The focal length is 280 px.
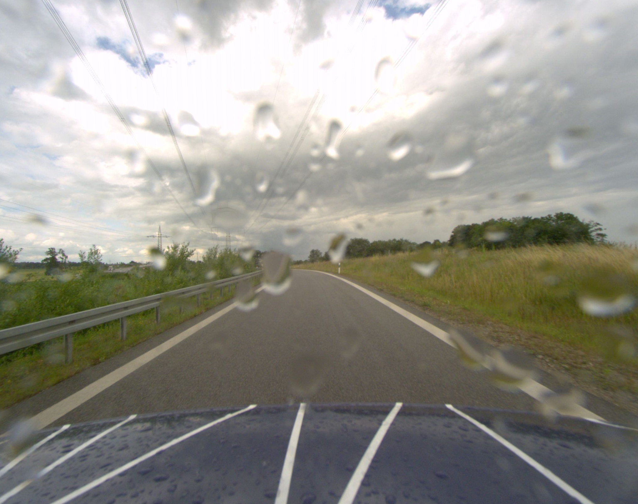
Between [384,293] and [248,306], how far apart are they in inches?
240

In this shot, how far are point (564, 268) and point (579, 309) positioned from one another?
299 centimetres

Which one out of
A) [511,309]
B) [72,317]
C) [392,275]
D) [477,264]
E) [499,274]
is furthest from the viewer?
[392,275]

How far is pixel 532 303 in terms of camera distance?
30.4ft

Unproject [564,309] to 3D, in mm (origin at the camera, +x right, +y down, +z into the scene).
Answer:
(6767, 1608, 8225)

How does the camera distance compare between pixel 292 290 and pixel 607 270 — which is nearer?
pixel 607 270

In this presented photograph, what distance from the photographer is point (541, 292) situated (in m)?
9.86

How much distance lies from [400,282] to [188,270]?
13679mm

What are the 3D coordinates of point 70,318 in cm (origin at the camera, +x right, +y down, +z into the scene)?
(-587, 157, 630)

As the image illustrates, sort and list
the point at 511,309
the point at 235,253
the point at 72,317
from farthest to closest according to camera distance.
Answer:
1. the point at 235,253
2. the point at 511,309
3. the point at 72,317

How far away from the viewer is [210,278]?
18228 millimetres

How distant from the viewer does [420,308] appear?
8.90m

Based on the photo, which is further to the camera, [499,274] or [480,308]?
[499,274]

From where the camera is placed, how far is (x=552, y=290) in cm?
974

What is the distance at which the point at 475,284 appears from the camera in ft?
40.2

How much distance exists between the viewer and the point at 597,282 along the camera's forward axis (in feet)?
29.4

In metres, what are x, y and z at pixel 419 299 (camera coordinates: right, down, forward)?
(3.75, 1.82, 10.89)

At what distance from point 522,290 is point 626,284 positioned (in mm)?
2704

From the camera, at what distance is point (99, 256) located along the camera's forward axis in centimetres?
1123

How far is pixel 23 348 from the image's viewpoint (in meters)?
3.55

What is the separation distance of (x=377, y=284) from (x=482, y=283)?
583cm

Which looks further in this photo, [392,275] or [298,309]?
[392,275]

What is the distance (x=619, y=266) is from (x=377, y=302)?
23.9ft
